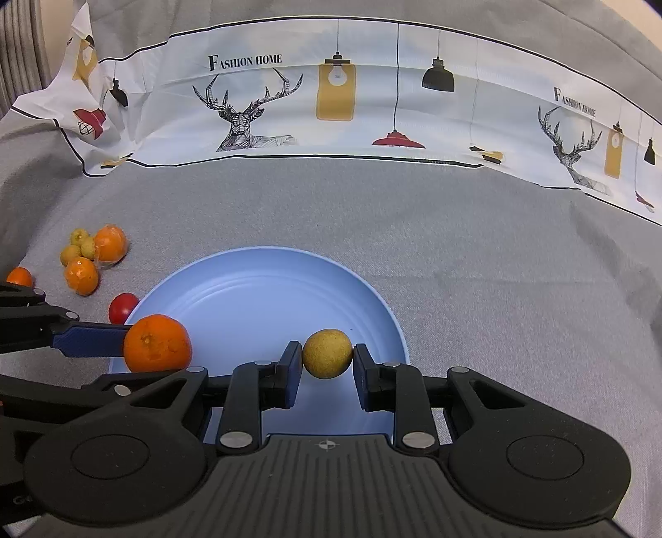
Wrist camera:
Q1. Of the spot at (x=108, y=332) and the spot at (x=413, y=48), which lies nearer to the camera?
A1. the spot at (x=108, y=332)

Q2. In this picture, how far from the camera is the spot at (x=116, y=65)?
A2. 37.5 cm

Q3. Is it more than 27 cm from the camera to the spot at (x=125, y=134)? Answer yes or no.
A3. yes

Q4. How far is the spot at (x=500, y=277) located from the spot at (x=116, y=65)?
A4. 70.1 cm

